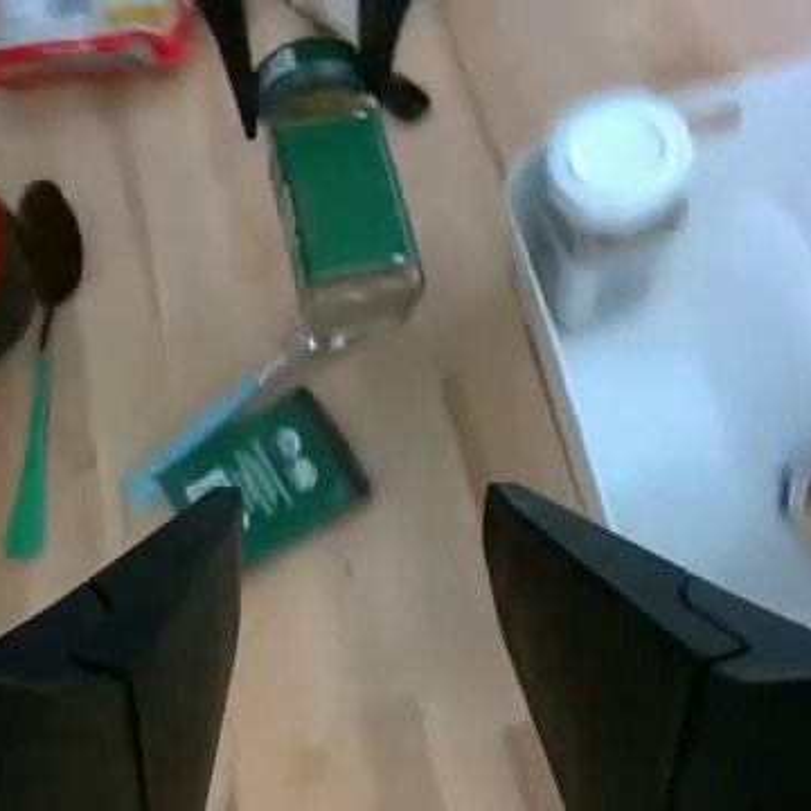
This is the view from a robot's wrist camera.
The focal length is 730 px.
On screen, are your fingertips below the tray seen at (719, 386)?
Yes
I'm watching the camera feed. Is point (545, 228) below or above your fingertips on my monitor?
Above
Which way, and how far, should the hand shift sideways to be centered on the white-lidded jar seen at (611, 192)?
Right: 8.6 cm
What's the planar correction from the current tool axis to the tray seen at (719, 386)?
Right: 16.6 cm, down: 4.9 cm
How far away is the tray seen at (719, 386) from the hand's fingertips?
26.5 cm
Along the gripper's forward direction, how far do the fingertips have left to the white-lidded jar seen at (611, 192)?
14.8 cm
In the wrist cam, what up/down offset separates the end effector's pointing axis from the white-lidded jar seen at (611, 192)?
Up: 3.6 cm
